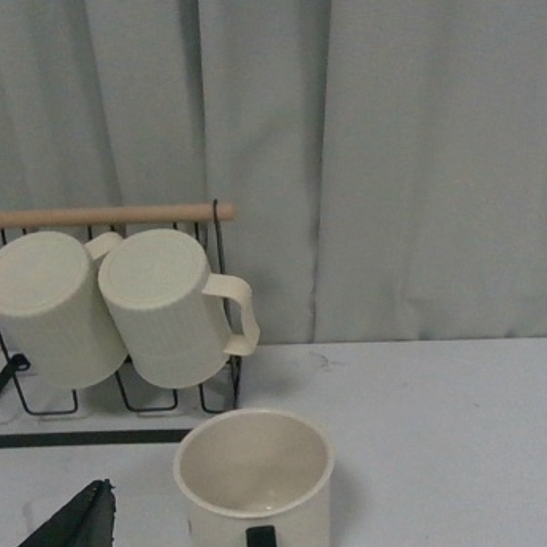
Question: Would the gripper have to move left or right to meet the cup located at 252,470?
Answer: left

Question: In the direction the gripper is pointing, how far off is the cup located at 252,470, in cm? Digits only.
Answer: 25.6

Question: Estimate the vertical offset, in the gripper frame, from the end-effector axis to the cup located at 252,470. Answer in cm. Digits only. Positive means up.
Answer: -22.4

